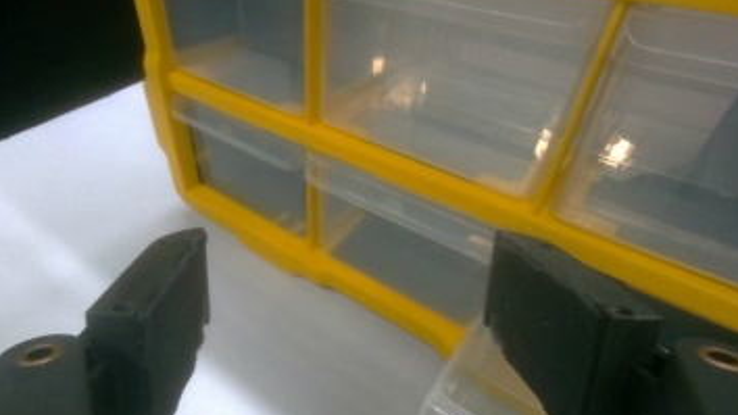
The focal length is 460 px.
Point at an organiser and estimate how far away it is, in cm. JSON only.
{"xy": [657, 184], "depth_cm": 15.8}
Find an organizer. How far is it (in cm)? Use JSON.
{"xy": [397, 115], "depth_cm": 21.6}
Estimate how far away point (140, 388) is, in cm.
7.0
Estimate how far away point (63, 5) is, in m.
0.473
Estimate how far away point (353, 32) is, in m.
0.206
